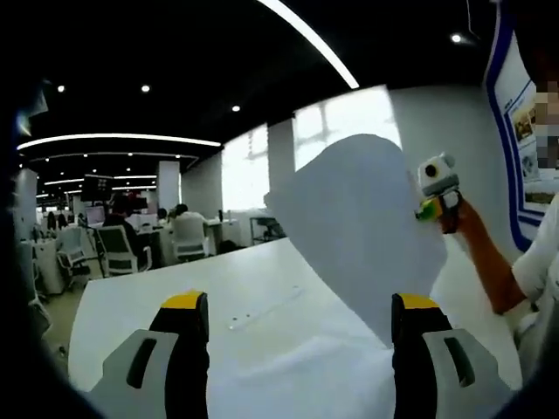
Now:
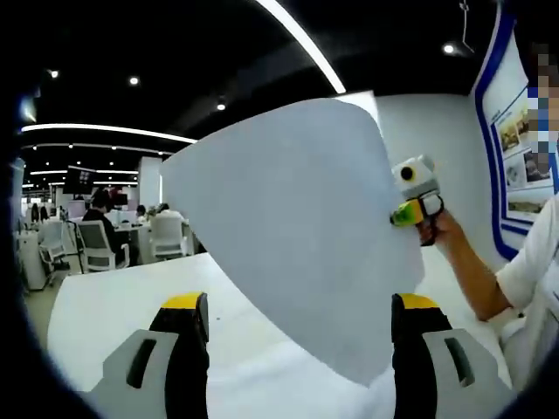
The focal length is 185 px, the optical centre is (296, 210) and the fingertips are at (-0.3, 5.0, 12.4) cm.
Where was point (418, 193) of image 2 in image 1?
[441, 187]
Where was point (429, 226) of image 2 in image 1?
[450, 216]
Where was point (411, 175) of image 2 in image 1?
[435, 172]
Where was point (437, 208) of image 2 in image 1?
[455, 201]
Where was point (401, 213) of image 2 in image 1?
[423, 210]
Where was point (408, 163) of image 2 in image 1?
[431, 161]
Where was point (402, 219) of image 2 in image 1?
[424, 215]
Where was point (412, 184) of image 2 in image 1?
[435, 180]
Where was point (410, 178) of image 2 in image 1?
[434, 175]
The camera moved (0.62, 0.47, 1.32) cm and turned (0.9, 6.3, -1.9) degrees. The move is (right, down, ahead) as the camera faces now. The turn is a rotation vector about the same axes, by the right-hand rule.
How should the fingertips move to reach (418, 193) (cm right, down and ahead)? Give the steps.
Same point in image 1: (441, 187)
Lens distortion: too large to triangulate
Depth ~ 26.0 cm
Right of the camera ~ 20.5 cm
Down from the camera ~ -2.8 cm
Offset = (right, down, depth) - fingertips = (20.5, -2.8, 26.0) - (-0.3, 5.0, 12.4) = (20.8, -7.8, 13.6) cm
Is that point where the fingertips would close? no
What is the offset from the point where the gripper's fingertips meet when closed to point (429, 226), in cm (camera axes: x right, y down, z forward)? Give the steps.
Same point in image 1: (450, 216)
Lens distortion: too large to triangulate
Depth ~ 25.0 cm
Right of the camera ~ 22.2 cm
Down from the camera ~ 2.7 cm
Offset = (right, down, depth) - fingertips = (22.2, 2.7, 25.0) - (-0.3, 5.0, 12.4) = (22.5, -2.3, 12.6) cm
Is that point where the fingertips would close? no
